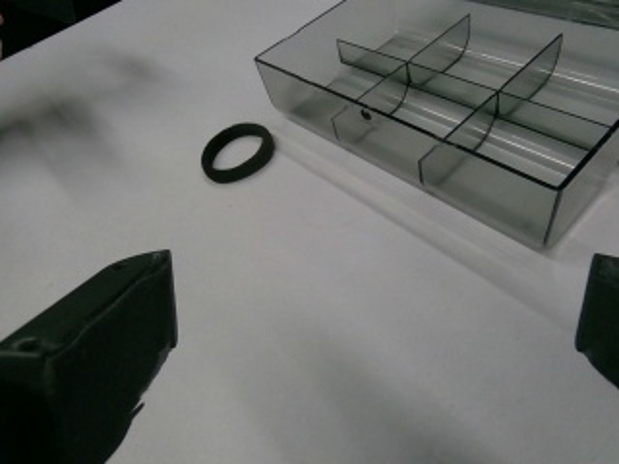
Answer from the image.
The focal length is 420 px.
**Quick one: the box at <492, 107> nearer the lens than the spot at <374, 418>? True or false?**
false

**So how much further back is the spot at <165, 377> than the spot at <604, 304>, then?**
0.104 metres

**How far into the scene is the spot at <534, 397>, counting from the camera?**
0.137 metres

